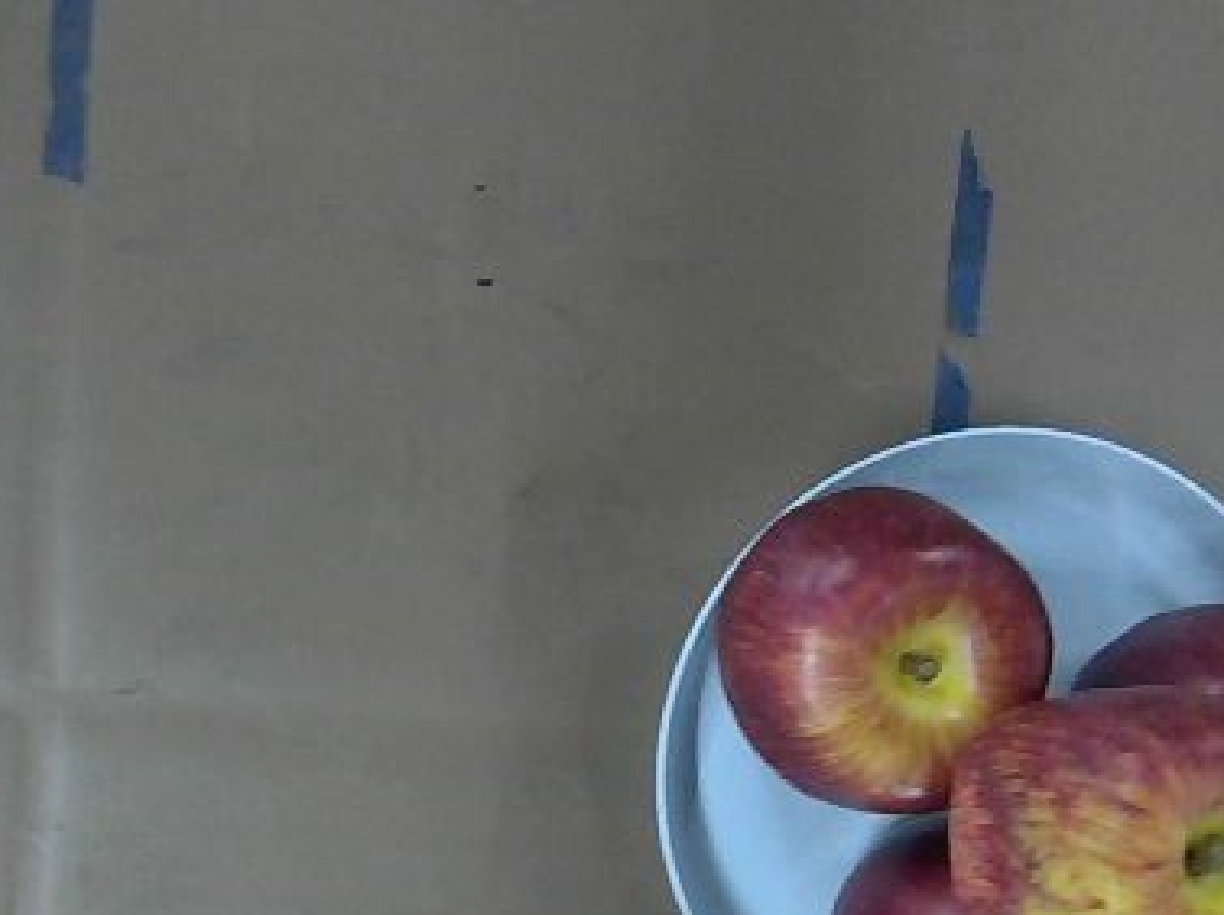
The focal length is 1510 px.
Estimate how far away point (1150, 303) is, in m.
0.40
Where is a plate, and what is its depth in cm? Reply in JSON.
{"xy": [1121, 536], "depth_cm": 40.6}
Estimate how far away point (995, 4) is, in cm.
39.1
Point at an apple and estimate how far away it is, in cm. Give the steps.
Pixel: (884, 627)
Endpoints: (770, 761), (976, 527)
Apparent size = √((976 − 770)² + (761 − 527)²) = 312 px
Real size ≈ 7.1 cm
Distance from the camera = focal length × real size ÷ apparent size = 1510 × 7.1 ÷ 312 = 34.4 cm
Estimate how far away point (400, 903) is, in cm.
41.1
